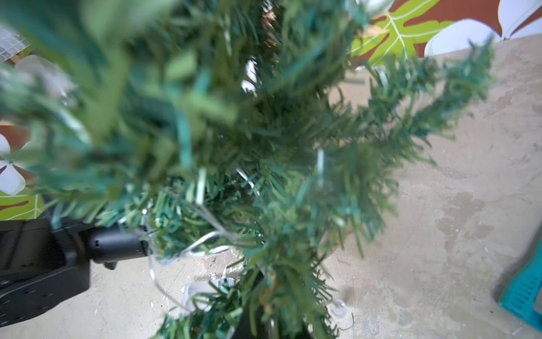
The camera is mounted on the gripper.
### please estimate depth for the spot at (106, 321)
roughly 32.7 cm

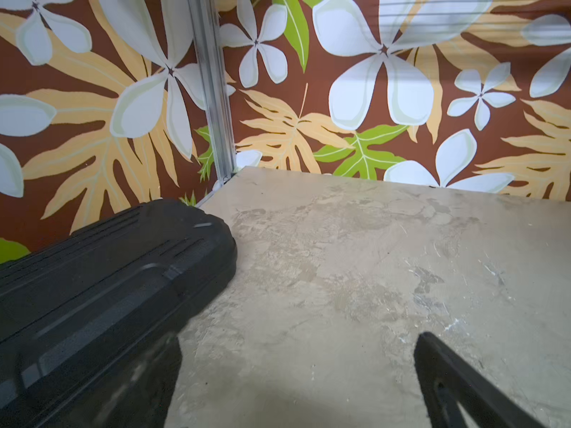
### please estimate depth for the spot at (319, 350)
roughly 21.4 cm

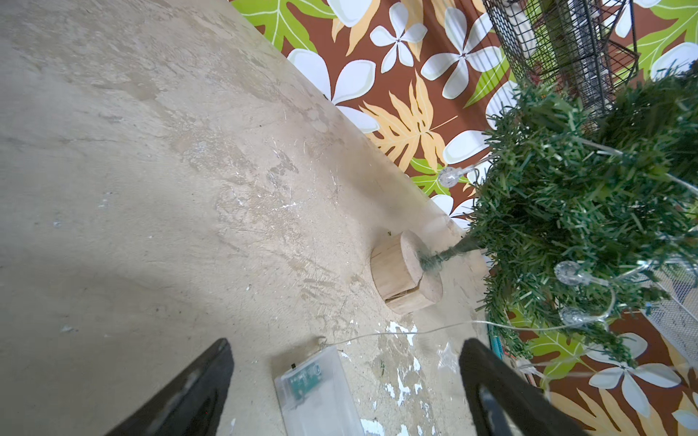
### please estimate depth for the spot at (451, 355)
roughly 36.5 cm

